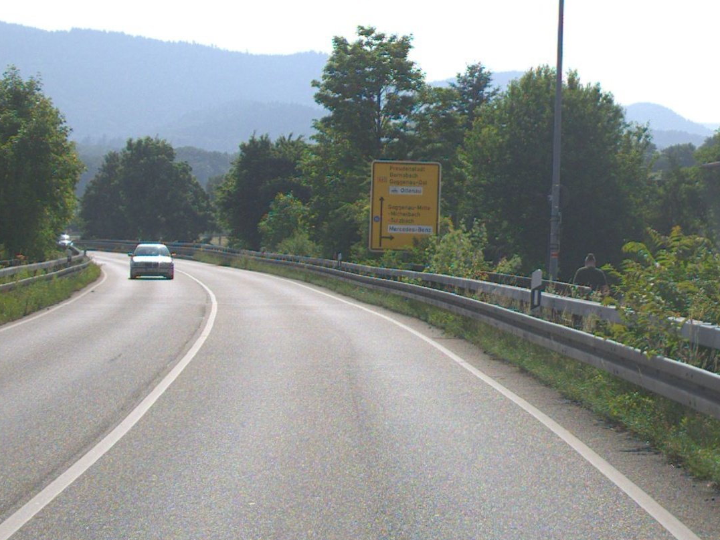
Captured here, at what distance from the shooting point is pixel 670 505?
1321 centimetres

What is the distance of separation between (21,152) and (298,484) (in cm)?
5982

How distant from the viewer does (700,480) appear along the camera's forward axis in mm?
14592

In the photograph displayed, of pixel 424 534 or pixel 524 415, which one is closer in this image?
pixel 424 534

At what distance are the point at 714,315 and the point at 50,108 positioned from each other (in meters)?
60.6

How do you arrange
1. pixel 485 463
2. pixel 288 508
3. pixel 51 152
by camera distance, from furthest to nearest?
pixel 51 152 > pixel 485 463 > pixel 288 508

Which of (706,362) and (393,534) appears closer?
(393,534)

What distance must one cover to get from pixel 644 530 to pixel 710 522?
51 centimetres

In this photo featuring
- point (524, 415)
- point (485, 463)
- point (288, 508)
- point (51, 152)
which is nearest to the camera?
point (288, 508)

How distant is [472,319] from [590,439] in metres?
20.2

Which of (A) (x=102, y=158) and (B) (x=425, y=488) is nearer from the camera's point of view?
(B) (x=425, y=488)

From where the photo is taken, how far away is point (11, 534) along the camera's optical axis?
38.8 feet

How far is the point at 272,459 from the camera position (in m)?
15.9

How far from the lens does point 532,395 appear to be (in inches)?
883

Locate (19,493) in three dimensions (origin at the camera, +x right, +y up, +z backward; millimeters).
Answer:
(-2038, -1330, -13764)

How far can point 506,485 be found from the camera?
14.3m

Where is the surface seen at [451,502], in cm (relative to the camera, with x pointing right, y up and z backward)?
(54, -136, -1350)

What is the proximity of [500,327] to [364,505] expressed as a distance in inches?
882

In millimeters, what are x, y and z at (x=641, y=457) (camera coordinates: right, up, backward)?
(1983, -1311, -16130)

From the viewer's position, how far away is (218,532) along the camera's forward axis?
39.1 feet

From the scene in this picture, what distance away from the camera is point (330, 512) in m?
12.8

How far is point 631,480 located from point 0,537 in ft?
15.0

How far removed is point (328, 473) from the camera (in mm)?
15004
